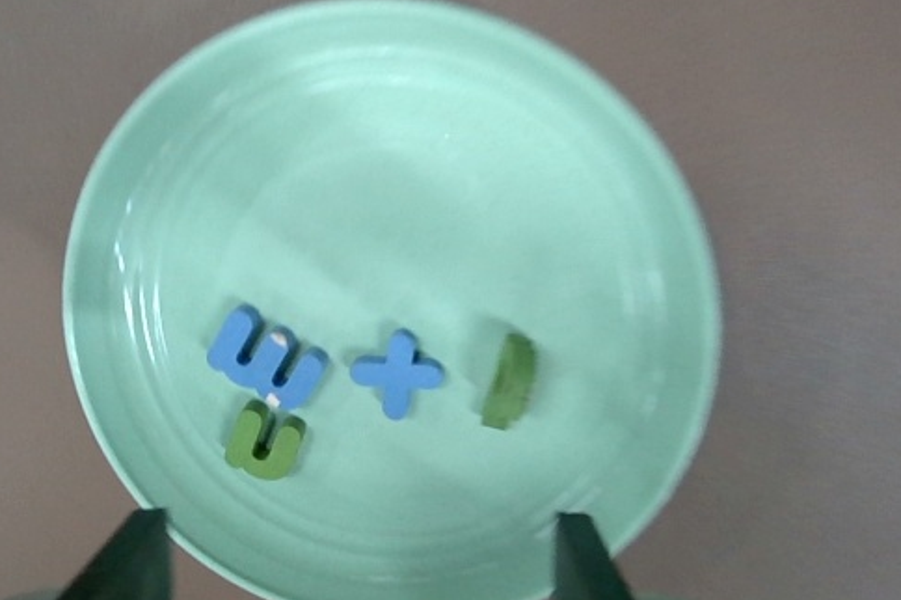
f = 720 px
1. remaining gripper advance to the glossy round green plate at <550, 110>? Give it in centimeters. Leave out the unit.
5.6
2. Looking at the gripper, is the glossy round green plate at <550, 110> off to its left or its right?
right
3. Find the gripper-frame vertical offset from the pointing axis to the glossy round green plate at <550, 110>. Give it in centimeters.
10.9 up
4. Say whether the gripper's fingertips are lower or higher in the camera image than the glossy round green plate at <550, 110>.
lower
